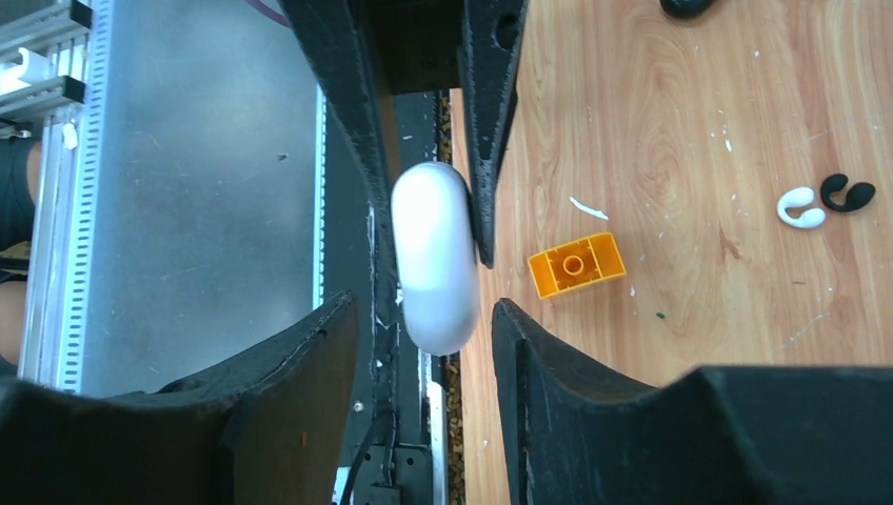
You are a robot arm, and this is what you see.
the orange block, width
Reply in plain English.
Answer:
Somewhere near 3.1 cm.
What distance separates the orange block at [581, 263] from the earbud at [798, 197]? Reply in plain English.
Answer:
Around 14.6 cm.
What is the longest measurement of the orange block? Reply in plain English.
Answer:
I'd say 6.2 cm.
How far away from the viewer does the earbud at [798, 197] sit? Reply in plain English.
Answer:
The depth is 29.4 cm.
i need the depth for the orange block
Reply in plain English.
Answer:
30.9 cm or so.
